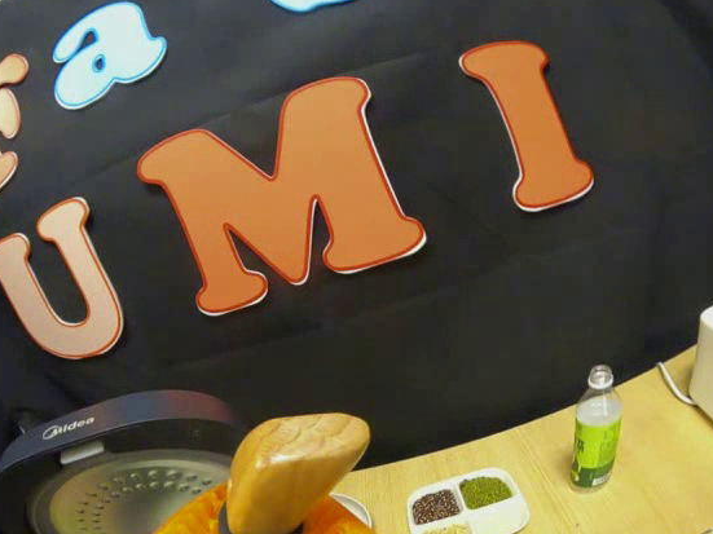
Question: What distance is there between the point at (296, 467) and the spot at (470, 230)? Use inches. Digits only.
Answer: 21.9

Question: Along the viewing direction, how far away is the open lid at (122, 467)? Use inches. Digits only.
Answer: 7.3

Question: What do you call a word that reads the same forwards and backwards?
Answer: A palindrome

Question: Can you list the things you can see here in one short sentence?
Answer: I can see big cut-out letters on a black backdrop, a Midea appliance with its lid up, a bottle, a divided white dish of grains or beans, a smooth tan object over something orange, and part of a white object at the right edge.

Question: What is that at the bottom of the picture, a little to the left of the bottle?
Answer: It is a white dish with compartments holding small grains or beans.

Question: Let me check the distance from the open lid at (122, 467) to the spot at (4, 285). Use inches. Digits only.
Answer: 27.4

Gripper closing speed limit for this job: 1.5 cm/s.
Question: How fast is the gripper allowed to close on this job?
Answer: 1.5 cm/s at most

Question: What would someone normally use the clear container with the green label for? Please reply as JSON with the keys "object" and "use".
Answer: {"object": "bottle", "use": "holding a drink"}

